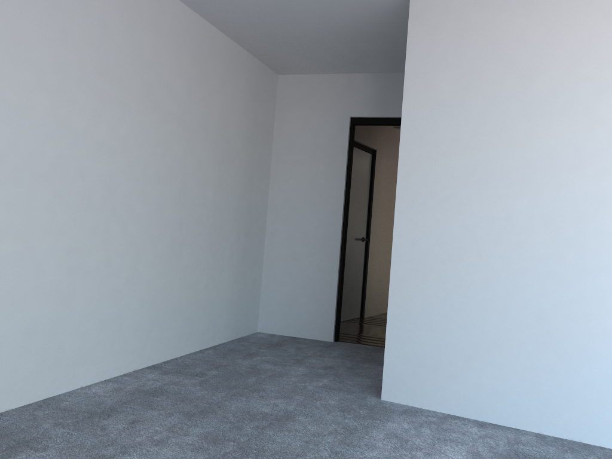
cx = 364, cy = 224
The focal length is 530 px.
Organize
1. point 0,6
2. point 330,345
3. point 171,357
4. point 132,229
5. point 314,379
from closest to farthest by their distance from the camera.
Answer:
1. point 0,6
2. point 132,229
3. point 314,379
4. point 171,357
5. point 330,345

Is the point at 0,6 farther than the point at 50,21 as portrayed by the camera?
No

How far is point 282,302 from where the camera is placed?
499 centimetres

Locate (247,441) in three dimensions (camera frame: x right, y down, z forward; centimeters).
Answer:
(-53, 99, 239)

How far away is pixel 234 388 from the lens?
125 inches

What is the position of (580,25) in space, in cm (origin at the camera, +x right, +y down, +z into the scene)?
(117, -107, 283)

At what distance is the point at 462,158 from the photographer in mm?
3056

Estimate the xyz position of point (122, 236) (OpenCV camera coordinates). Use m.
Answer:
(-1.48, 0.07, 3.23)

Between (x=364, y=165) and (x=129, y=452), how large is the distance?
4.62 meters

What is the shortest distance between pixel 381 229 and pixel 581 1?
170 inches

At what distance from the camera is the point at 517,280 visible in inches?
114

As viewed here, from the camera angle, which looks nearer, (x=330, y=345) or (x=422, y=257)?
(x=422, y=257)

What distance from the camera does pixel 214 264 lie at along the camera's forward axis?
4.24 meters

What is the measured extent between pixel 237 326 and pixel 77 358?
179 centimetres

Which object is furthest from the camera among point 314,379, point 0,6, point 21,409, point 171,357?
point 171,357

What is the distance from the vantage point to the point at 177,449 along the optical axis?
225 centimetres

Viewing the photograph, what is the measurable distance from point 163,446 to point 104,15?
2333mm

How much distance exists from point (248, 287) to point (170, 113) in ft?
6.03

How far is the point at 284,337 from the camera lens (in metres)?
4.86

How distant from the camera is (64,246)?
2811mm

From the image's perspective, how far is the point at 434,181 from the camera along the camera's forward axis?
123 inches

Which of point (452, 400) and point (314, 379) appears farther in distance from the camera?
point (314, 379)

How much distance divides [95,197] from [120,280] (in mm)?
547
